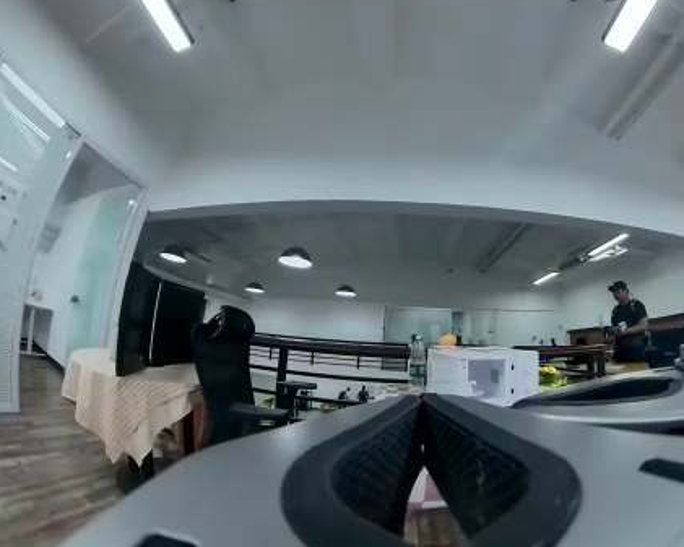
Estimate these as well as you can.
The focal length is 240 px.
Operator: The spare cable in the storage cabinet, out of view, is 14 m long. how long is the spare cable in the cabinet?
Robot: The spare cable is 14 m long.
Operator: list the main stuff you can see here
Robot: There's a black office chair, a table with a checked cloth, dark screen-like panels, a white box-like object, a clear bottle, yellow flowers, hanging lamps and a person in dark clothes.
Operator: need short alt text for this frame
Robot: Wide-angle gripper view of an office
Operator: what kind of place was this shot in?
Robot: It's an indoor office-like space with white walls, a wood-look floor and a railing.
Operator: the depth at the point at column 335, row 271?
Robot: About 19.3 ft.
